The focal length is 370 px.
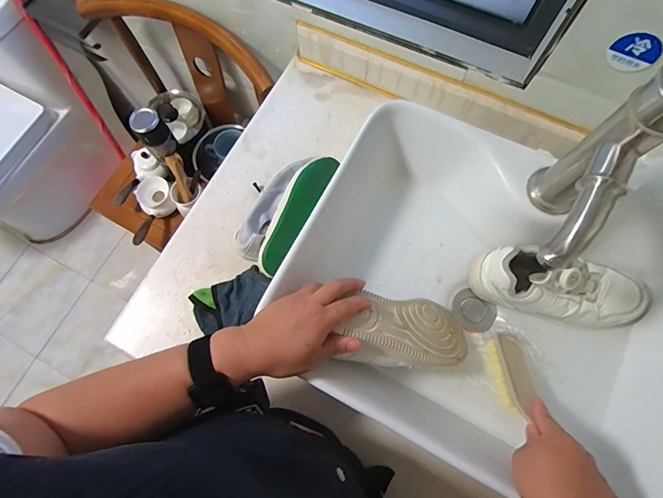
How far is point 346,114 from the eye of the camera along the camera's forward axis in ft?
2.069

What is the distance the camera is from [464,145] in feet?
1.603

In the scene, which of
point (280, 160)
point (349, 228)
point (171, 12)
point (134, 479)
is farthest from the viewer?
point (171, 12)

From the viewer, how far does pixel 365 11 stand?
61.1cm

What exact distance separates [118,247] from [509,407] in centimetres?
144.2

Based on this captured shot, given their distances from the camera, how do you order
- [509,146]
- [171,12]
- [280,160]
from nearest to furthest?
[509,146] → [280,160] → [171,12]

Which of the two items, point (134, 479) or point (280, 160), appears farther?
point (280, 160)

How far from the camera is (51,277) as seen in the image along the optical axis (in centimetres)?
140.5

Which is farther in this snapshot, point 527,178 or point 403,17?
point 403,17

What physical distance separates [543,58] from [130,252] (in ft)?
4.754

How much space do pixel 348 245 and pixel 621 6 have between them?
39.7 cm

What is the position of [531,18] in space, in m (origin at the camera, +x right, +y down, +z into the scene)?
(0.267, -0.308, 0.502)

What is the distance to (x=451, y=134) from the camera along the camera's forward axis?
1.594 feet

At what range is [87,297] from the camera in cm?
140.0

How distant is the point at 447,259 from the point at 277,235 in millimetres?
243

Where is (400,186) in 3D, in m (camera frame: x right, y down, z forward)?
(0.103, -0.093, 0.557)

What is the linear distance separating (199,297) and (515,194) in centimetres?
44.3

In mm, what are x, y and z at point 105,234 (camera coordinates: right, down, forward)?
(-905, -56, 1469)

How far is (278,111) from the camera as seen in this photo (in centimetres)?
63.7

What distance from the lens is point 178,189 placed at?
0.902 m

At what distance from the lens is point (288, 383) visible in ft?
1.614

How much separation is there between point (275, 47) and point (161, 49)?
298 millimetres

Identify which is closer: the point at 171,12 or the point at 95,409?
the point at 95,409
